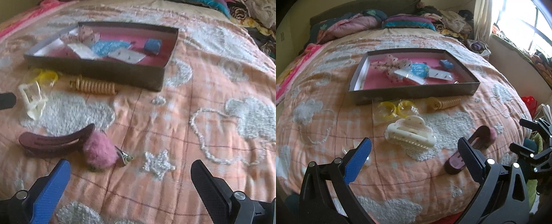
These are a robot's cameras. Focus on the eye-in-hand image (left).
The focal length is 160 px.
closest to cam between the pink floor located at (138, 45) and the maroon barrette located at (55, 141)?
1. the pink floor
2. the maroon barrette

2

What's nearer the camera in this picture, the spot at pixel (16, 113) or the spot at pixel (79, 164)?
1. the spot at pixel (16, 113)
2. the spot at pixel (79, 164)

2

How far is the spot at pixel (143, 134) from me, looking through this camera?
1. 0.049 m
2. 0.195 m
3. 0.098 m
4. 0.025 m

2

